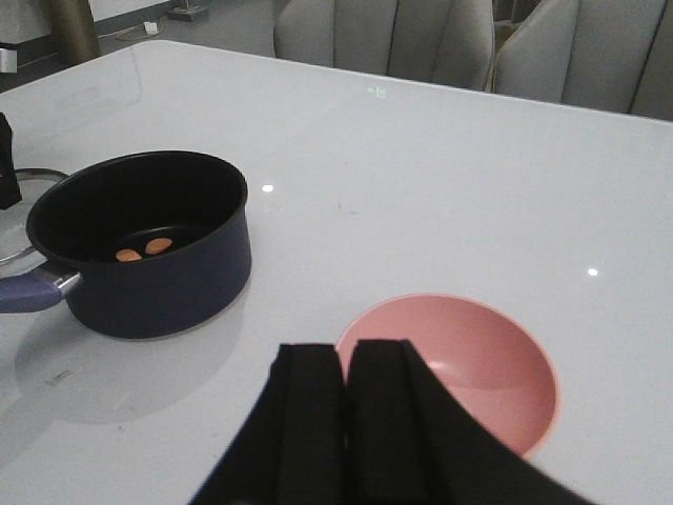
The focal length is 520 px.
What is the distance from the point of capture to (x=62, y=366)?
398 millimetres

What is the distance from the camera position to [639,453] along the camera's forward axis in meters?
0.330

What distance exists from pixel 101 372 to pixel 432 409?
1.216ft

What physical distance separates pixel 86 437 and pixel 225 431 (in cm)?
9.2

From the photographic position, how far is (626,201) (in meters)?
0.562

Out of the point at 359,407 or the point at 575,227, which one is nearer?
the point at 359,407

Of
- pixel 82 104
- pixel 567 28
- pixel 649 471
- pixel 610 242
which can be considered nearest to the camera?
pixel 649 471

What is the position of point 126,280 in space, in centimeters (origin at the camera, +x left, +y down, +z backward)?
(14.6, 2.8, -36.8)

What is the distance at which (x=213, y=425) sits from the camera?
0.354m

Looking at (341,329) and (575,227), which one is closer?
(341,329)

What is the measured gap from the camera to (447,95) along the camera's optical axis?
81.6 centimetres

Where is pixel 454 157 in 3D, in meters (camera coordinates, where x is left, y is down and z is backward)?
(-0.153, -0.104, -0.653)

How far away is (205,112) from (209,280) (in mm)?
455

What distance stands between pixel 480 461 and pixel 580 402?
33.9 centimetres

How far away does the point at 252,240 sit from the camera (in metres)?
0.523

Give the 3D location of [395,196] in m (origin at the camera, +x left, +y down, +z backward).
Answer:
(-0.070, -0.050, -0.584)

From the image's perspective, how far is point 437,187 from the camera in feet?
1.956

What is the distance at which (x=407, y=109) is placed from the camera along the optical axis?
2.546ft

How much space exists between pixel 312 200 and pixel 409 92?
344 millimetres

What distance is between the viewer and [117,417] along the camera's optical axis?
36.2 centimetres

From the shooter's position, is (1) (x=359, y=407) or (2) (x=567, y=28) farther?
(2) (x=567, y=28)

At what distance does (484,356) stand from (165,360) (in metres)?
0.238

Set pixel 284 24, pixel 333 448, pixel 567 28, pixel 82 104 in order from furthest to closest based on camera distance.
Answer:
pixel 284 24
pixel 567 28
pixel 82 104
pixel 333 448
